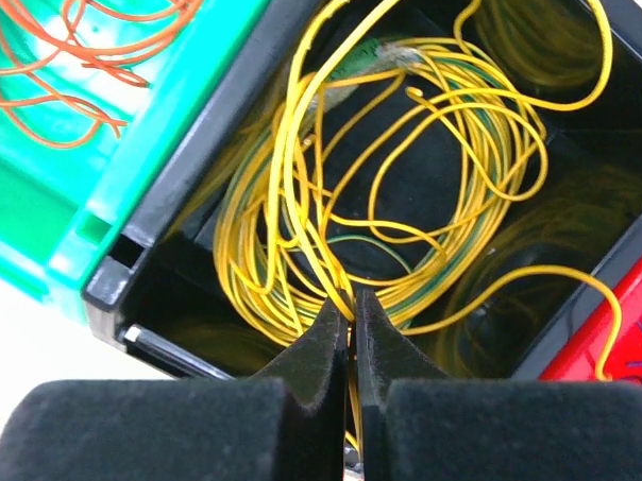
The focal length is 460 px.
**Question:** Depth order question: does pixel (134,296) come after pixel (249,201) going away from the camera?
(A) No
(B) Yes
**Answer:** A

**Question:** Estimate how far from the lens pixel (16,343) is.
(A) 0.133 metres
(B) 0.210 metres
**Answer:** B

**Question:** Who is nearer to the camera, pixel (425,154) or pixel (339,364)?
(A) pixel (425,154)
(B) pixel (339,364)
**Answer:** B

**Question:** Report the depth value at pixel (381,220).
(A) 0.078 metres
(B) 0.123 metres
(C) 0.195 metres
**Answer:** C

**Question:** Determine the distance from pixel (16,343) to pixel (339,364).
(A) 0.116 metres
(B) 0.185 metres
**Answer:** B

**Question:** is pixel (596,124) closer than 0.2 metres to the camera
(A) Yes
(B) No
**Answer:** A

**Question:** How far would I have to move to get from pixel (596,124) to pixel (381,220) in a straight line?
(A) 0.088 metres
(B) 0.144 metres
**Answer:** A

